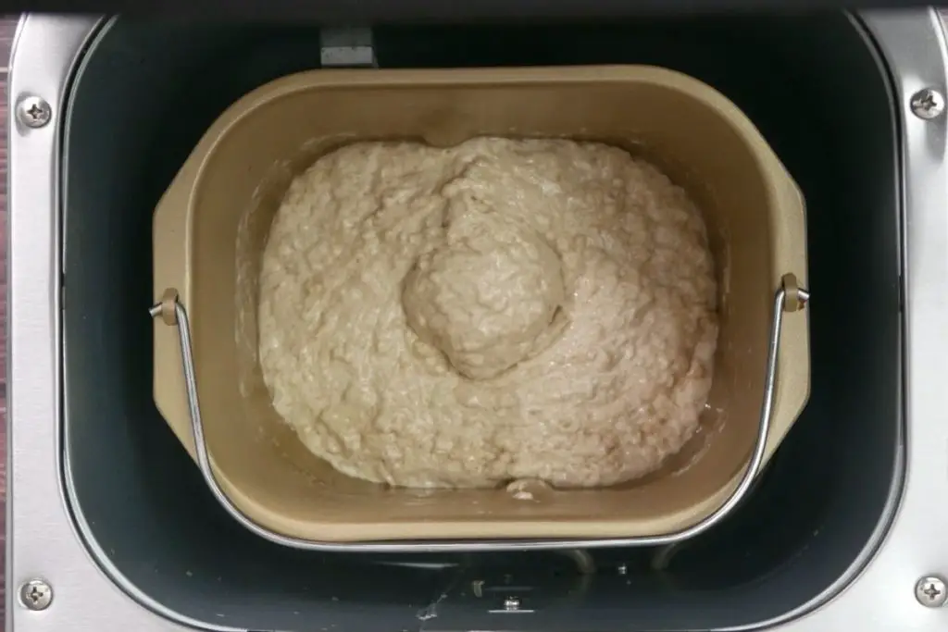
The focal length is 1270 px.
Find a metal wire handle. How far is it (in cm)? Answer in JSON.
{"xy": [784, 303], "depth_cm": 42.0}
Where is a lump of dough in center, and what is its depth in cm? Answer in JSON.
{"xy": [485, 294], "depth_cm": 46.7}
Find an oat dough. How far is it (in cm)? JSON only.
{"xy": [486, 313], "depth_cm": 46.9}
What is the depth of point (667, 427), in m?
0.472
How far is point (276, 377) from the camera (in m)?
0.480
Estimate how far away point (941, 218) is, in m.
0.406
